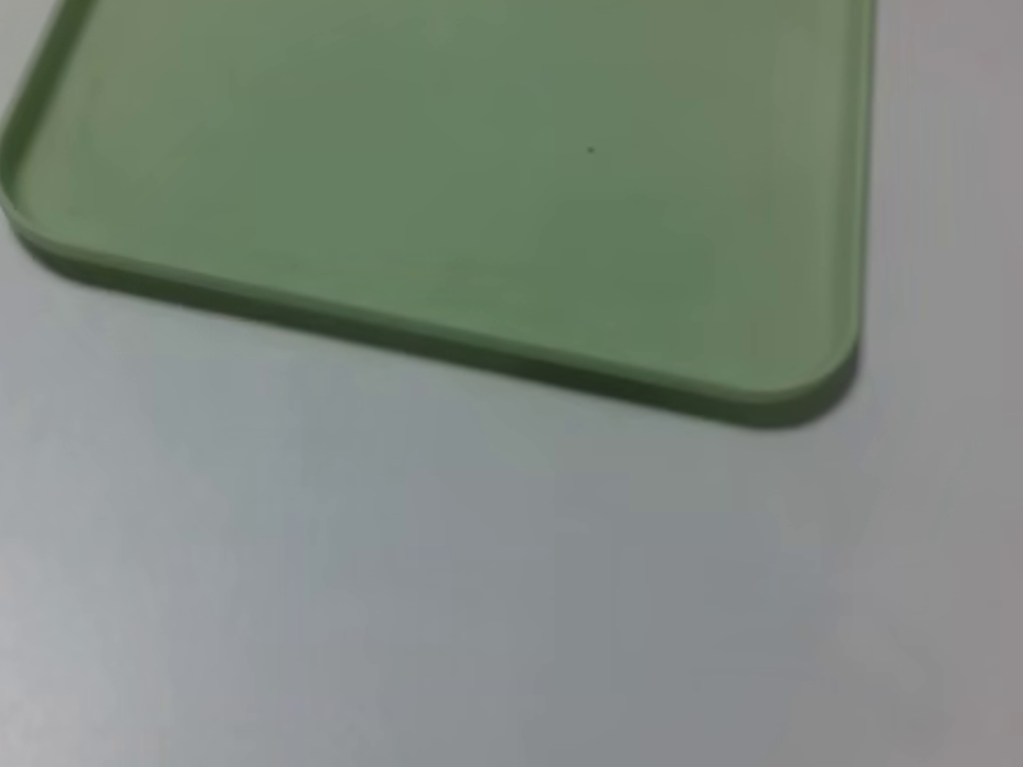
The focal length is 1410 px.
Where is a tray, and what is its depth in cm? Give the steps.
Position in the image: (429, 332)
Opposite edges: (27, 80), (867, 112)
Span in pixels = sqrt((867 - 27)**2 + (112 - 80)**2) = 841 px
True span ~ 26.4 cm
Depth = focal length * true span / span in pixels = 1410 * 26.4 / 841 = 44.3 cm
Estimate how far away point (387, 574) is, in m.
0.371
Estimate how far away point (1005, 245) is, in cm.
43.5
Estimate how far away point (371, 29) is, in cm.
46.5
